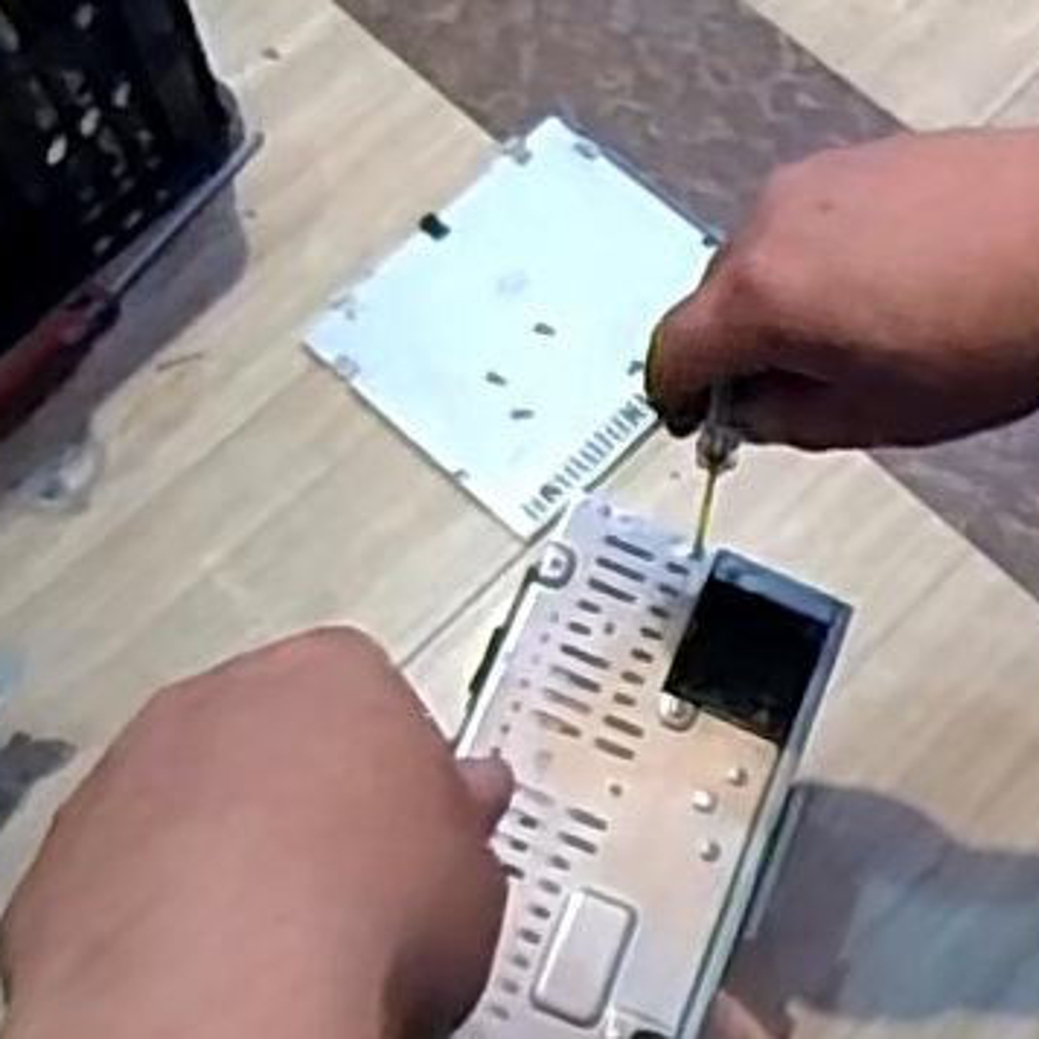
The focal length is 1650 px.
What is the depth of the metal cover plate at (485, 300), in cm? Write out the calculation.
Edges: (651, 188), (413, 448)
True span ≈ 16.8 cm
Apparent span = √((651 - 413)² + (448 - 188)²) = 352 px
Distance from the camera = focal length × true span / apparent span = 1650 × 16.8 / 352 = 78.8 cm
